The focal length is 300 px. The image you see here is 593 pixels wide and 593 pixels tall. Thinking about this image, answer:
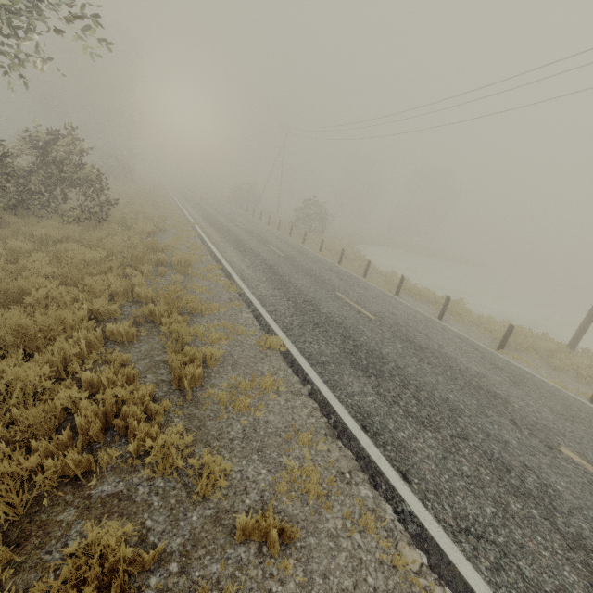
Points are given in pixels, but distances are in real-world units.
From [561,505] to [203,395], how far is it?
527 centimetres

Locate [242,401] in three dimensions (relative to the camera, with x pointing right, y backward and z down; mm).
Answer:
(-841, -4598, 1631)

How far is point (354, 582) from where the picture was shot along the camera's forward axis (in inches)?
112

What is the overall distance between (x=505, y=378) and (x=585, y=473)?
3020 mm

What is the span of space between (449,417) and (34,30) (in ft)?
40.6

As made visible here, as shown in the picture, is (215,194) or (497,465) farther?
(215,194)

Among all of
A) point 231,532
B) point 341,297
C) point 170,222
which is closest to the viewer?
point 231,532

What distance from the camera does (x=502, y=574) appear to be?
3.08 metres

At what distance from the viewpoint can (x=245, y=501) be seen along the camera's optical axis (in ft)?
10.9

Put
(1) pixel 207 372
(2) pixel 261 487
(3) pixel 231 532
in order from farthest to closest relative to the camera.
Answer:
(1) pixel 207 372
(2) pixel 261 487
(3) pixel 231 532

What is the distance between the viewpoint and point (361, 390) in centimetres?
559

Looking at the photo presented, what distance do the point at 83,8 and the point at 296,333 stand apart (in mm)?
7695

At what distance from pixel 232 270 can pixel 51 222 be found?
630 centimetres

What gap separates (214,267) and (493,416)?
9.33 metres

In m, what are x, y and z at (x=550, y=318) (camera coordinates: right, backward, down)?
(18.58, -21.66, 1.59)

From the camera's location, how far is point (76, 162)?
36.9 feet

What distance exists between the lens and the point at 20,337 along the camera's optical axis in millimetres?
4633

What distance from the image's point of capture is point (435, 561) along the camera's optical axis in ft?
10.3

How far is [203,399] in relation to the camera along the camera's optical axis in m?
4.65

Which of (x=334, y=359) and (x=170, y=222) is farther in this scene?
(x=170, y=222)

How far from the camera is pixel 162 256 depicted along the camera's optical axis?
1020 centimetres
